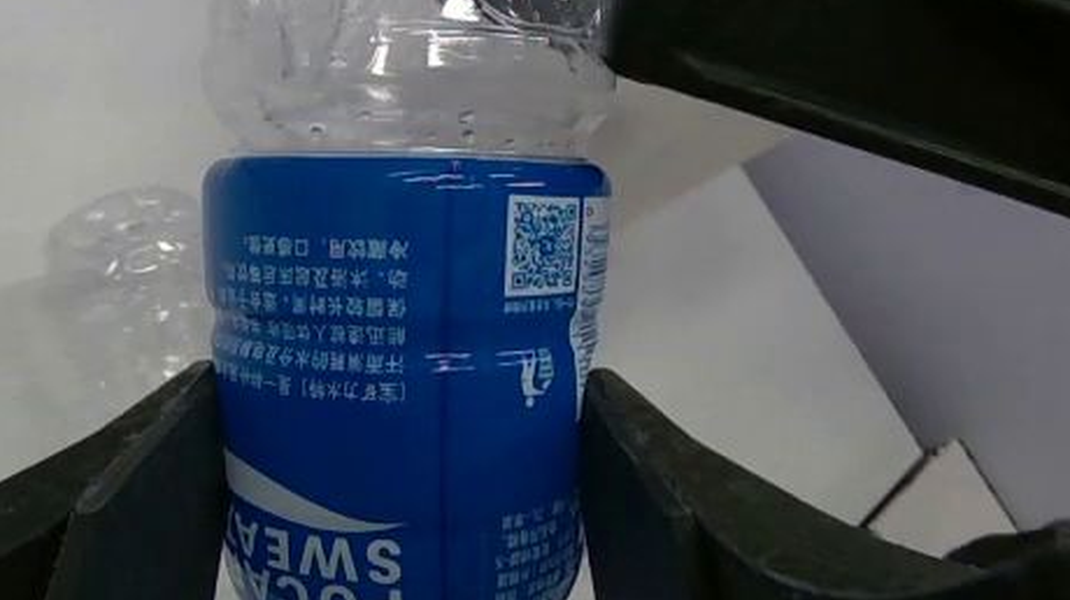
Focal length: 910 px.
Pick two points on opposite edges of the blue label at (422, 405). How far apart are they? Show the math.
Real span ≈ 5.1 cm
Opposite edges: (222, 405), (578, 405)
Span in pixels = 578 - 222 = 356 px
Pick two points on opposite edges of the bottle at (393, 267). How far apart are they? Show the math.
Real span ≈ 5.7 cm
Opposite edges: (207, 262), (602, 273)
Span in pixels = √((602 - 207)² + (273 - 262)²) = 395 px
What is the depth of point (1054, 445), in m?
0.702
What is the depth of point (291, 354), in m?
0.120
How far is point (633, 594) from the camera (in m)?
0.102
